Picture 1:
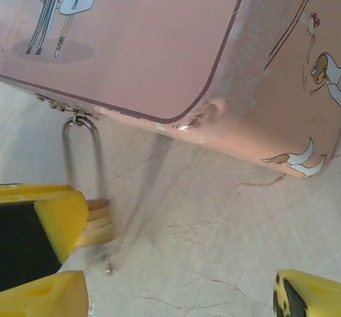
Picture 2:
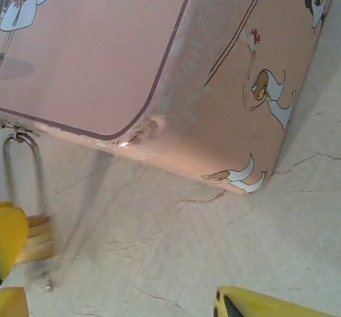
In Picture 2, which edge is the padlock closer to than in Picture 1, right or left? left
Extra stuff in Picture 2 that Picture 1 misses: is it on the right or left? right
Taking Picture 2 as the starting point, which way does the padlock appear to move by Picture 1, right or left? right
